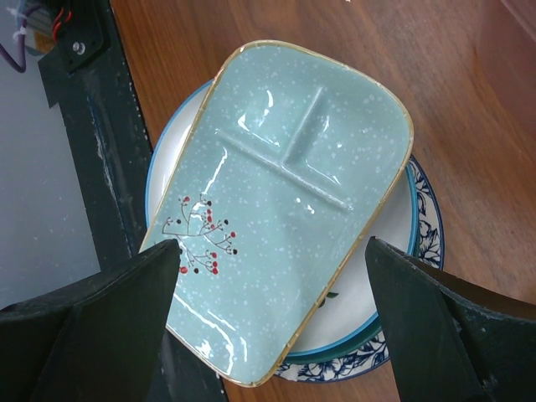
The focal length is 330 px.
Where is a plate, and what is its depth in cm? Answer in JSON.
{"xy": [295, 152], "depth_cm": 21.6}
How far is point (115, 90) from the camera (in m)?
0.361
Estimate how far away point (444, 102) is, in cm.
23.3
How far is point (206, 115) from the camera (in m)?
0.226
